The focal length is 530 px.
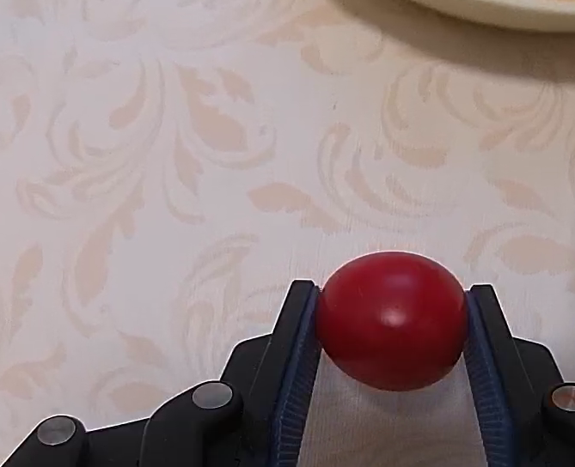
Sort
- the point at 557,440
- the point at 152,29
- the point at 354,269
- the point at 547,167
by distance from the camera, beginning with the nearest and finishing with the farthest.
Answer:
the point at 557,440 < the point at 354,269 < the point at 547,167 < the point at 152,29

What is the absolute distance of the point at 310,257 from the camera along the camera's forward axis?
0.154m

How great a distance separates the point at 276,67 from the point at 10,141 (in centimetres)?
10.9

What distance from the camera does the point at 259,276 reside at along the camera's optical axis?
0.154 m

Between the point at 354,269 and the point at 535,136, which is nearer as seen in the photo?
the point at 354,269

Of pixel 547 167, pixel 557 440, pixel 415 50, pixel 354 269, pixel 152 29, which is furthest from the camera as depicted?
pixel 152 29

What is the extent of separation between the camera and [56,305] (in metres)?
0.162

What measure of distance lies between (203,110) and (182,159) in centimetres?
1.9

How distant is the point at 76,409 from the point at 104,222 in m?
0.061

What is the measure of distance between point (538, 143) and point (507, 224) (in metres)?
0.031

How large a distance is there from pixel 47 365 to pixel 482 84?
0.561ft

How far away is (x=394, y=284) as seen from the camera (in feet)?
0.350

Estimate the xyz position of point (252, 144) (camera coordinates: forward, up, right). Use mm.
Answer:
(169, 28, -12)

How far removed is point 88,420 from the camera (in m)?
0.148

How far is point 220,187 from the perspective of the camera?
0.166 meters

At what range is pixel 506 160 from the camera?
0.154m

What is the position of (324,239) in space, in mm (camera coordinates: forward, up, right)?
(155, -2, 11)

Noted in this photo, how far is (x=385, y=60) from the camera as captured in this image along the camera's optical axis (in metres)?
0.172

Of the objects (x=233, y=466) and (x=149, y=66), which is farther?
(x=149, y=66)

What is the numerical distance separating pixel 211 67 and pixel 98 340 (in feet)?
0.330

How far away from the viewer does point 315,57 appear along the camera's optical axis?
177 mm

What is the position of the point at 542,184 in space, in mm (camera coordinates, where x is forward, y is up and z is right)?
(149, 14, 78)

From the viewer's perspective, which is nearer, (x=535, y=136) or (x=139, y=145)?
(x=535, y=136)
